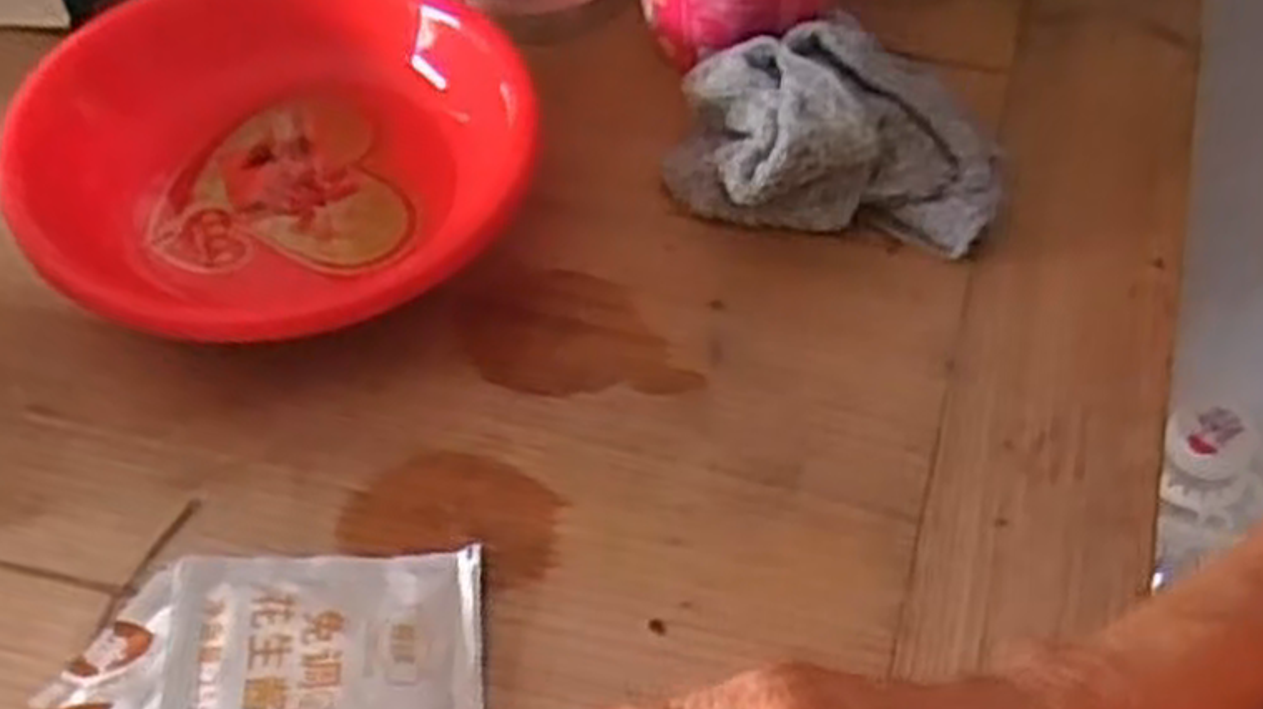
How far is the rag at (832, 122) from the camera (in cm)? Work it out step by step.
Edge pixels: (670, 152), (1000, 205)
Actual size ≈ 13.2 cm
Apparent size = √((1000 − 670)² + (205 − 152)²) = 334 px
Focal length ≈ 1340 px
Depth = focal length × actual size ÷ apparent size = 1340 × 13.2 ÷ 334 = 53.0 cm
